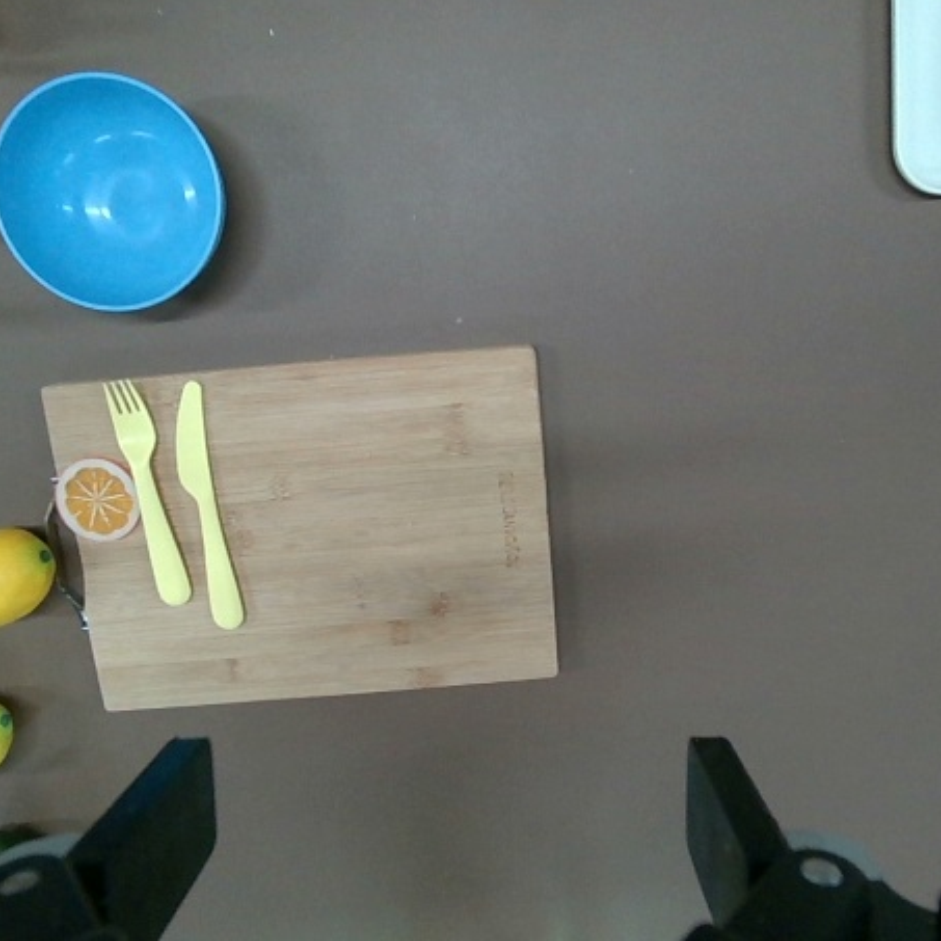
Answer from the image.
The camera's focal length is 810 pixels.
### gripper to the wooden cutting board seen at (x=383, y=485): go left or go right?
Left.

### Is the wooden cutting board seen at (x=383, y=485) still farther away than 0.2 m along the line the tool tip is pointing? True or false?
True.

